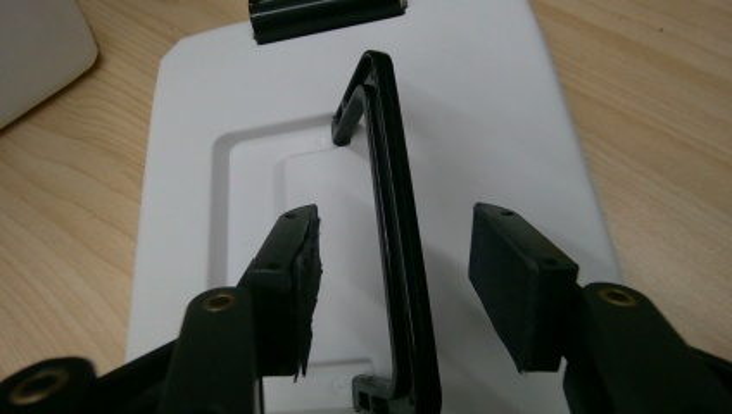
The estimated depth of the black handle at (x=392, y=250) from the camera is 8 cm.
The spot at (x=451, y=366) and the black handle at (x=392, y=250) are 5 cm apart.
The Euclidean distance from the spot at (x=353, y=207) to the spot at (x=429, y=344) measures 8 cm.
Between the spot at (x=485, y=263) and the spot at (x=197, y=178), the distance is 12 cm.
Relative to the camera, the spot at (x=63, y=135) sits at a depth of 21 cm.
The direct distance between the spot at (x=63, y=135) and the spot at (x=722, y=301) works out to 31 cm.
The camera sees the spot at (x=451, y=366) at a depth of 10 cm.
